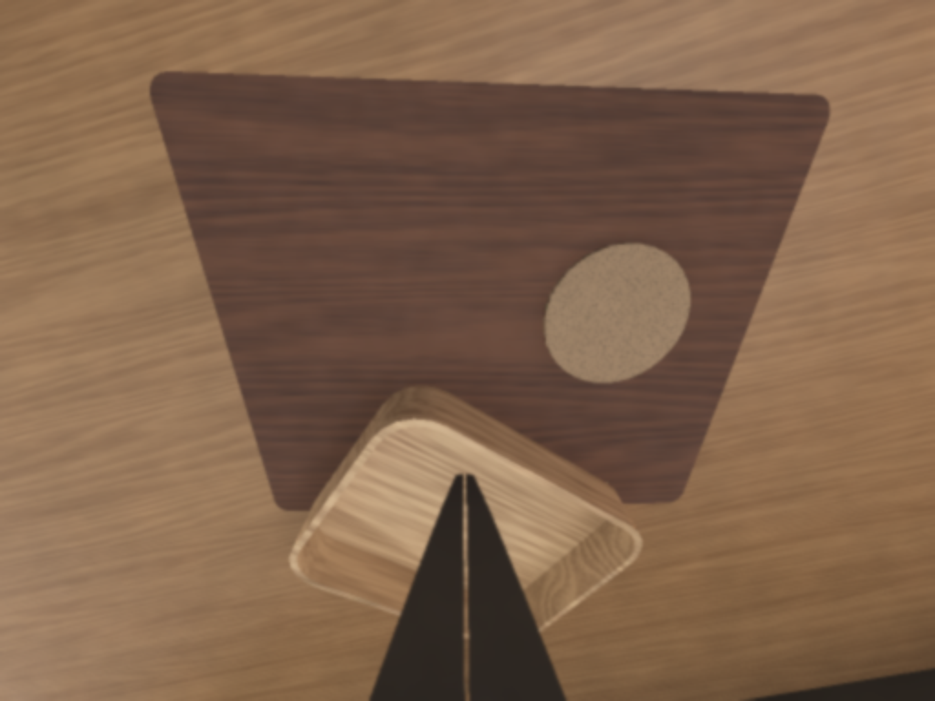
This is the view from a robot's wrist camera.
[request] Need to know: does aligning with the tray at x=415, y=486 require a leftward move of the jaws?
[reply] Yes
[request] Move the jaws to point at the coaster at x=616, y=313: how far each way? I need it in cm. A rough figure will do.
[reply] Approximately 11 centimetres right and 3 centimetres up.
[request] Are my fingertips within 71 centimetres of pixel x=94, y=570?
[reply] Yes
[request] Is pixel x=875, y=163 less than 46 centimetres away from the gripper tips or not?
[reply] Yes
[request] What's the planar correction from the current tool axis to pixel x=716, y=143? I need it in cm. A rough figure will do.
[reply] Translate 15 centimetres right and 13 centimetres up.
